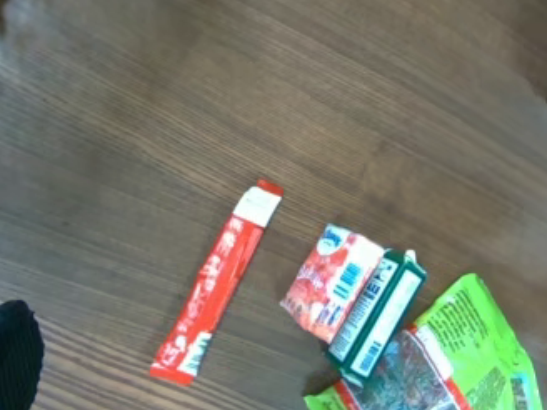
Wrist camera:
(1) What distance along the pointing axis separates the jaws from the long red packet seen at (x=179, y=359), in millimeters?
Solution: approximately 197 millimeters
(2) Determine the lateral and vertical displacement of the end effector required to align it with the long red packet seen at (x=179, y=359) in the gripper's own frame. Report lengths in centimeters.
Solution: left 9.1 centimeters / down 23.0 centimeters
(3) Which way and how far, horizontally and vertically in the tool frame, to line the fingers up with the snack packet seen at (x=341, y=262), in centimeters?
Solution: right 2.0 centimeters / down 16.7 centimeters
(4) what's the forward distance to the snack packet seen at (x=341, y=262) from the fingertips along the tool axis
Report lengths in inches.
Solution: approximately 8.8 inches
